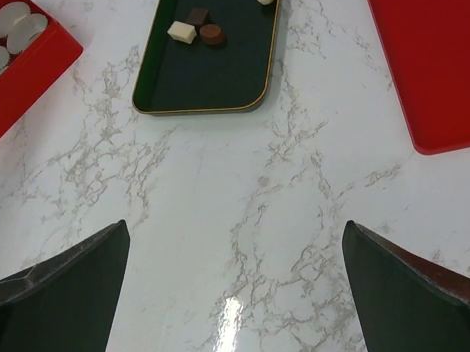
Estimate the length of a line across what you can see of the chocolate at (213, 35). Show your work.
Actual size ≈ 3.4 cm
Endpoints: (199, 35), (225, 35)
Size in pixels = 225 − 199 = 26 px
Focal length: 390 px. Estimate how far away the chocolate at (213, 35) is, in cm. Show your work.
Distance = focal length × actual size / size in pixels = 390 × 3.4 / 26 = 51.0 cm
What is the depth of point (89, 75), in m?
0.583
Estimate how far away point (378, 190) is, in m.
0.386
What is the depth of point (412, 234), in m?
0.361
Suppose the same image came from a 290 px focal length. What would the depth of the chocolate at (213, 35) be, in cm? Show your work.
Distance = focal length × actual size / size in pixels = 290 × 3.4 / 26 = 37.9 cm
